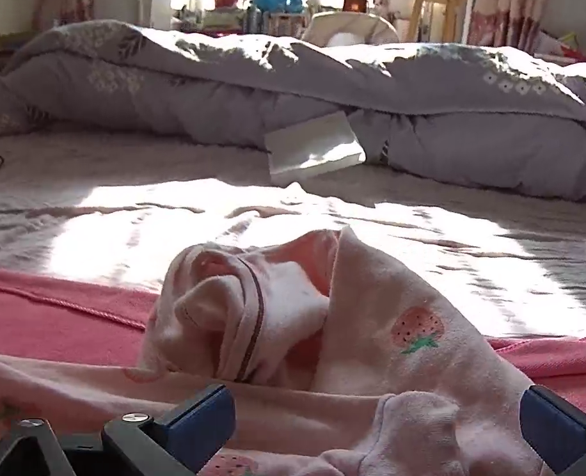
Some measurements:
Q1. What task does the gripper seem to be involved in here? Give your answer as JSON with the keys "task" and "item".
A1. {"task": "handling or folding fabric", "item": "pale pink strawberry-patterned cloth"}

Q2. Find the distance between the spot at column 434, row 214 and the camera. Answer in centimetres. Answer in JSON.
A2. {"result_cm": 58.5}

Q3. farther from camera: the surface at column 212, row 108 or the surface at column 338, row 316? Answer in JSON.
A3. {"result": "surface at column 212, row 108"}

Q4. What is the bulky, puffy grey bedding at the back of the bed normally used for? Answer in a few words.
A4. keeping warm in bed

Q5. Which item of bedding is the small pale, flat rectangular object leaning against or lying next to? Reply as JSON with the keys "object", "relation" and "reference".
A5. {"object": "pale flat rectangular object", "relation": "next to", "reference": "grey flowered quilt"}

